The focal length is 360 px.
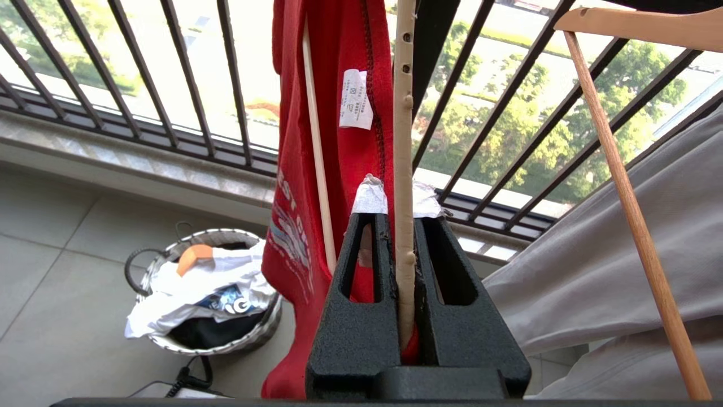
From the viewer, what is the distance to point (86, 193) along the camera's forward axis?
144.6cm

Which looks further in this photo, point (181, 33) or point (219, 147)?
point (219, 147)

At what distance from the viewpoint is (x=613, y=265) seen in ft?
1.522

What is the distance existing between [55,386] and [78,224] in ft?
1.873

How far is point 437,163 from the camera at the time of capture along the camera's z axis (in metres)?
1.131

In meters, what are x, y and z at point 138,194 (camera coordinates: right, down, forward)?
(-0.887, -0.049, 1.419)

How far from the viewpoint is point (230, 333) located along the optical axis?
3.220 ft

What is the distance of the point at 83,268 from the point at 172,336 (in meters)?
0.625

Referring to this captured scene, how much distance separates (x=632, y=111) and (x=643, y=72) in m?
0.089

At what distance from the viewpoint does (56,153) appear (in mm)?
1257

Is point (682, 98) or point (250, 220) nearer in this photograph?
point (682, 98)

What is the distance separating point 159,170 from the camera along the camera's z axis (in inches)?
49.11

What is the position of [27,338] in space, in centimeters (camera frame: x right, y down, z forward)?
(-112.0, 43.2, 120.3)

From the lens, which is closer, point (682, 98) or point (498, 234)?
point (682, 98)

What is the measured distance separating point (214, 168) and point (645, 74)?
121.6cm

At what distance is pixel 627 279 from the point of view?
435 mm

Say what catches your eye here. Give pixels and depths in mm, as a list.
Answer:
- pale grey garment (609,254): 490 mm

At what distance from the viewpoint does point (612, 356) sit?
0.441 meters
